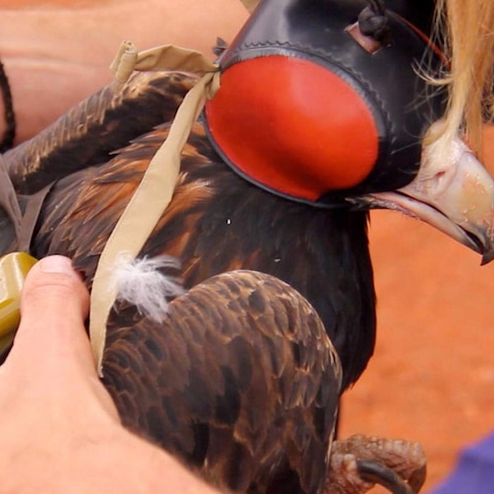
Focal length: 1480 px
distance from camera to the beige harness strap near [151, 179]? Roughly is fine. 45 cm or so.
